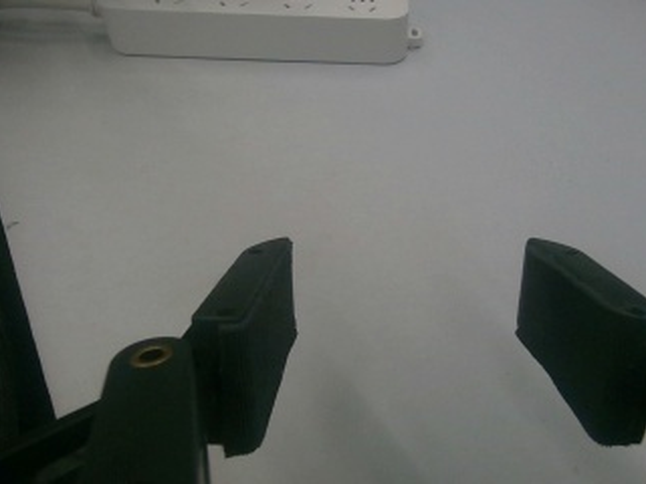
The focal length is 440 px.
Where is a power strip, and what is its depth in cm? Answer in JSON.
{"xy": [315, 31], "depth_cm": 28.1}
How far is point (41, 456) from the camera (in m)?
0.060
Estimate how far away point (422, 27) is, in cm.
34.0
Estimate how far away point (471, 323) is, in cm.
16.9
